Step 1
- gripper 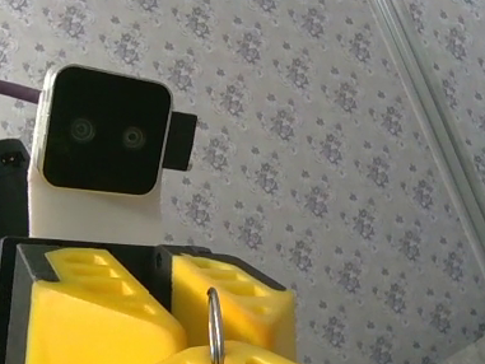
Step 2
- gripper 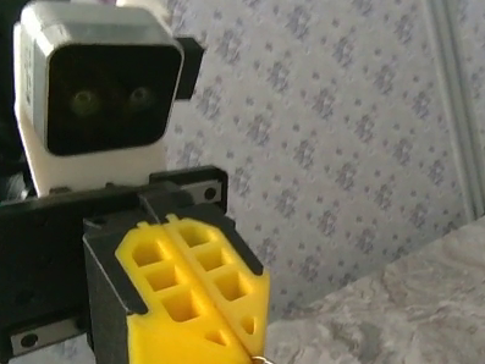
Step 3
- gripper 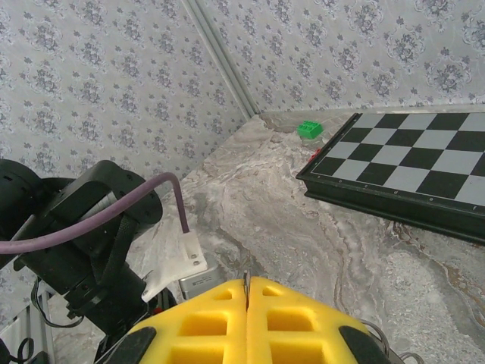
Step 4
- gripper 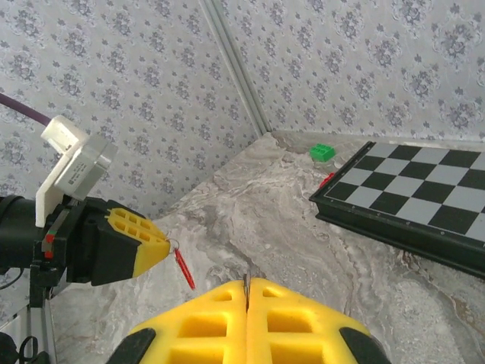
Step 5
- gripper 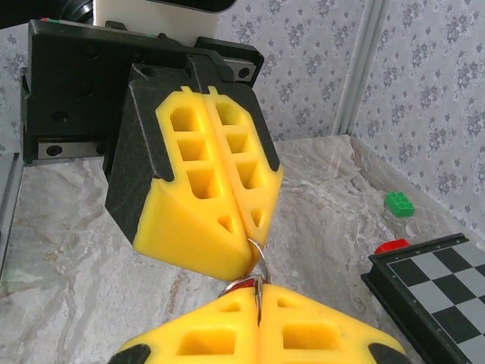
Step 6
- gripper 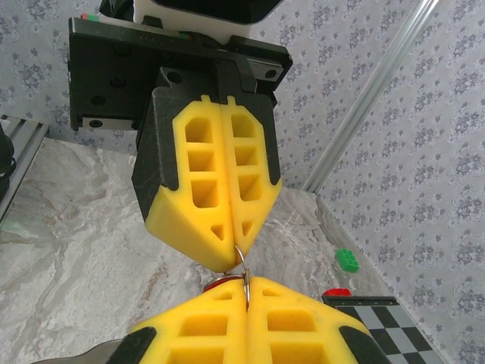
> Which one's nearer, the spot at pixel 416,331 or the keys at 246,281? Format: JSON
{"value": "keys at 246,281"}
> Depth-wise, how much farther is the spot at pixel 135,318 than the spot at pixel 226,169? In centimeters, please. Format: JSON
{"value_cm": 24.8}
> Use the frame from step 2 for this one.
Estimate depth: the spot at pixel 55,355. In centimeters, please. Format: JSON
{"value_cm": 75.2}
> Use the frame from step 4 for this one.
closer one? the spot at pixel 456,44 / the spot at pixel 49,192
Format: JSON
{"value": "spot at pixel 49,192"}
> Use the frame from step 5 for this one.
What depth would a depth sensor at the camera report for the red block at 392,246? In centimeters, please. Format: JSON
{"value_cm": 53.1}
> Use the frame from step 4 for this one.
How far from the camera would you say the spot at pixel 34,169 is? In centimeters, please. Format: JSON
{"value_cm": 63.6}
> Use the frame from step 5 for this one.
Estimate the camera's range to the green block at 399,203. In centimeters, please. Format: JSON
{"value_cm": 62.2}
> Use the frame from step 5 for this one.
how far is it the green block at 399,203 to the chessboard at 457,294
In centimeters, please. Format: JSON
{"value_cm": 21.0}
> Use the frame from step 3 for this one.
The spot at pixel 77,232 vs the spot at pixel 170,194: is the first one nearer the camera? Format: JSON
{"value": true}
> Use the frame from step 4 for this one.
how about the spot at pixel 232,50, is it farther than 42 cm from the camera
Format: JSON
{"value": true}
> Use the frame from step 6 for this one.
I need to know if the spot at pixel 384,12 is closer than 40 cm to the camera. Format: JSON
{"value": false}
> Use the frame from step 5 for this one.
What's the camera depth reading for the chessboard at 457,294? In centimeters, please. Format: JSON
{"value_cm": 43.9}
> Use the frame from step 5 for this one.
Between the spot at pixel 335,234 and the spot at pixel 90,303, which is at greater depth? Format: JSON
{"value": "spot at pixel 335,234"}
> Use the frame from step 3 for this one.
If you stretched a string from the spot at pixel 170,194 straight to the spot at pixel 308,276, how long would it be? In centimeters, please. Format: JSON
{"value_cm": 47.6}
